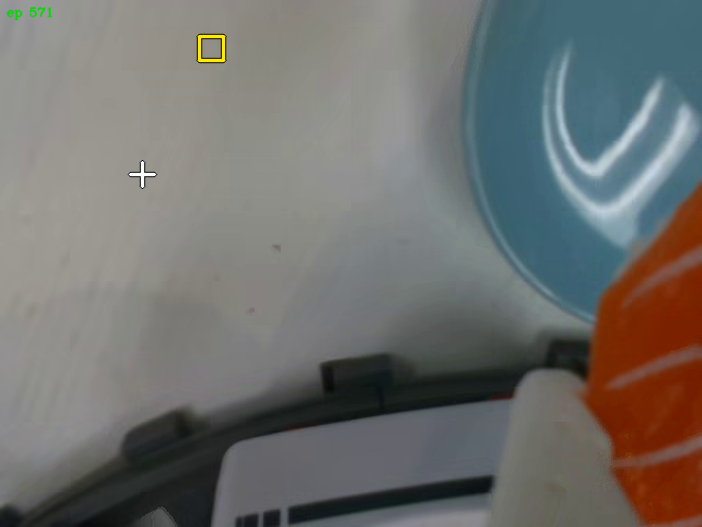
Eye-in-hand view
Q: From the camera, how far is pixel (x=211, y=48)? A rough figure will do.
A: approximately 18 centimetres
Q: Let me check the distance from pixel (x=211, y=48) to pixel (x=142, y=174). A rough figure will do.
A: approximately 4 centimetres
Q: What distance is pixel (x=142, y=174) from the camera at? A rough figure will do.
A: approximately 19 centimetres
